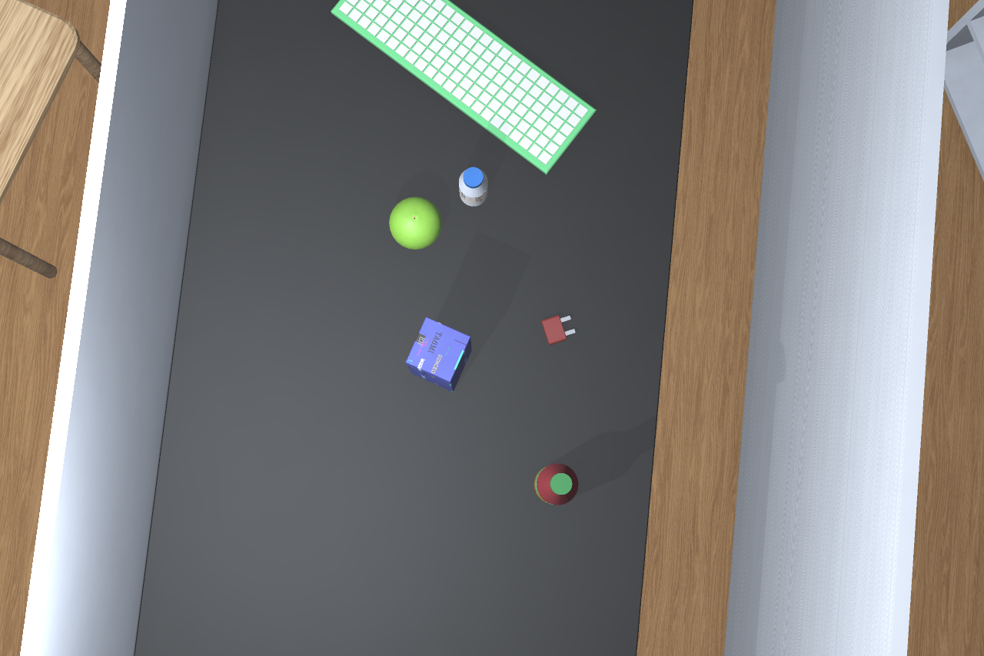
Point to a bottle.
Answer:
[473,187]

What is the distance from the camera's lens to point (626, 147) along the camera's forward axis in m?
2.217

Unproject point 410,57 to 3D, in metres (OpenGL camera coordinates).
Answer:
(-0.130, 0.431, -2.214)

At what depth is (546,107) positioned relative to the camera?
7.249 ft

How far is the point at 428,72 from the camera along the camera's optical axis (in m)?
2.212

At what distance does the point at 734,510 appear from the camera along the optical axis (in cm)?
282.7

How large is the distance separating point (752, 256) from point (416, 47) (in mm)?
988

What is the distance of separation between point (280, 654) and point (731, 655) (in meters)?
0.997

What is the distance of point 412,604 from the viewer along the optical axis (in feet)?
6.993

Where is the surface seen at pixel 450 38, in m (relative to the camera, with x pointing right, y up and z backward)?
(-0.067, 0.461, -2.221)

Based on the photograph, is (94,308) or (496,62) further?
(496,62)

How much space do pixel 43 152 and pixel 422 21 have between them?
1.076 metres

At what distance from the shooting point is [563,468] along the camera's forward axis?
2.000 m

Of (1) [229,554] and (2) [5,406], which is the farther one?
(2) [5,406]

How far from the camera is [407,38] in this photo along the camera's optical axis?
2218 millimetres

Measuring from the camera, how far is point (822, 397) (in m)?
2.180

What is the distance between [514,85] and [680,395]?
2.954 feet

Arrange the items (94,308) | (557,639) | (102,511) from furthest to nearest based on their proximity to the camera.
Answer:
(557,639) → (102,511) → (94,308)
